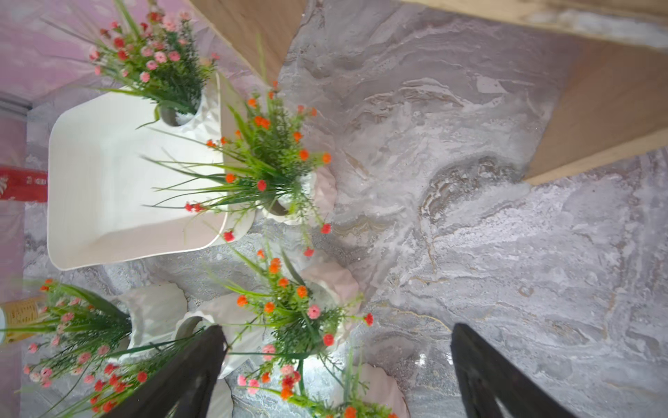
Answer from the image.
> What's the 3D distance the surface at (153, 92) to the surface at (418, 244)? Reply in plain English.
The vector from the surface at (153, 92) to the surface at (418, 244) has a length of 14.2in.
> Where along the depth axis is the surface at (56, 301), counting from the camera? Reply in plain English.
The distance from the camera to the surface at (56, 301) is 11.2in.
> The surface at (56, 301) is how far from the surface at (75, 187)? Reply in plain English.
The 3D distance between the surface at (75, 187) and the surface at (56, 301) comes to 9.4in.
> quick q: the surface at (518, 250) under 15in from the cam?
Yes
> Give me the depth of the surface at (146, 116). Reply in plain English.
The scene depth at the surface at (146, 116) is 17.4in.
